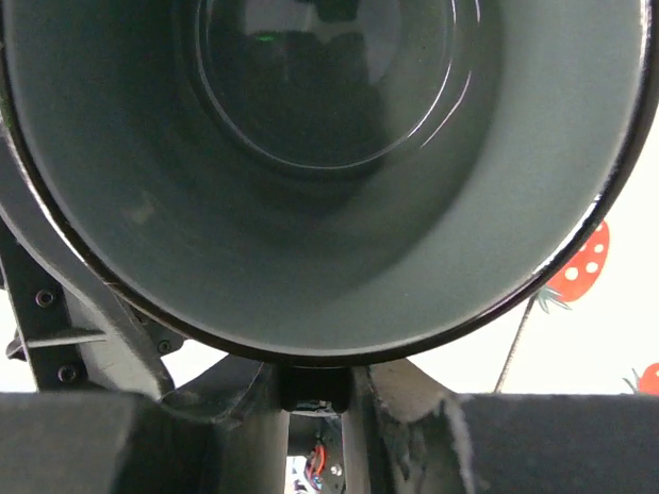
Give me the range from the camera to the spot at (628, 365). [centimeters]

about 31.0 cm

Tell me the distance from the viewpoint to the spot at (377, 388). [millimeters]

about 77 mm

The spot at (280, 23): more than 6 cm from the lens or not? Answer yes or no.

yes

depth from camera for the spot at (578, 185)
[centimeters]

about 8.2 cm

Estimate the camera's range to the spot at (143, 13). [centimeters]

about 10.9 cm

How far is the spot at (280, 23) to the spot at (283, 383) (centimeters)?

about 9.9 cm

